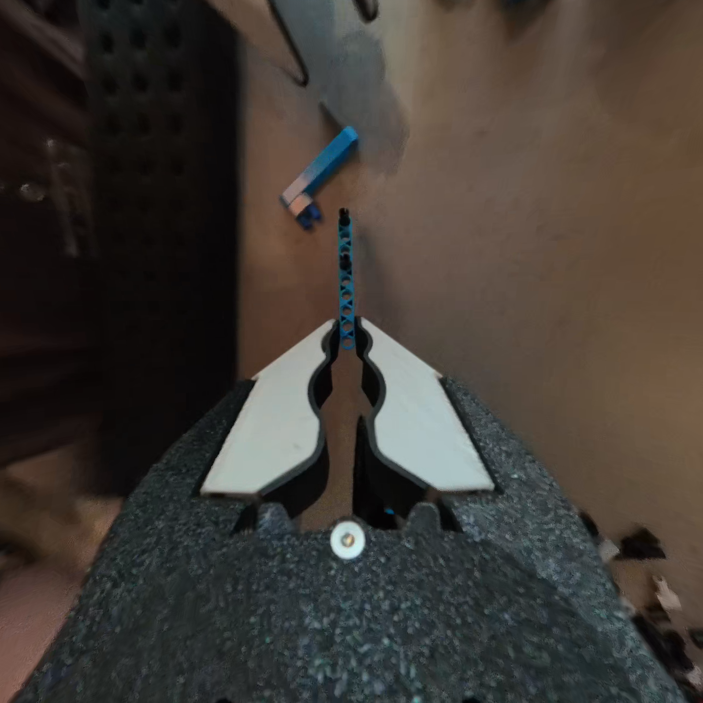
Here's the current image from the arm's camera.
the depth at the spot at pixel (170, 32)? Measure in cm.
=> 16.2 centimeters from the camera.
Can you measure the spot at pixel (524, 266) to the spot at pixel (383, 687)? Measure in cm.
=> They're about 16.9 centimeters apart.
What's the camera depth reading for the spot at pixel (151, 262)? Measure in cm.
=> Looks like 19.3 centimeters.
Now determine: the spot at pixel (383, 687) or the spot at pixel (524, 266), which is farther from the camera?
=> I'd go with the spot at pixel (524, 266).
At what distance from the camera does the spot at pixel (609, 532) appear? Measure in cm.
=> Around 16.4 centimeters.
camera to the spot at pixel (689, 614) distance pls
Measure in cm.
=> That's 16.0 centimeters.
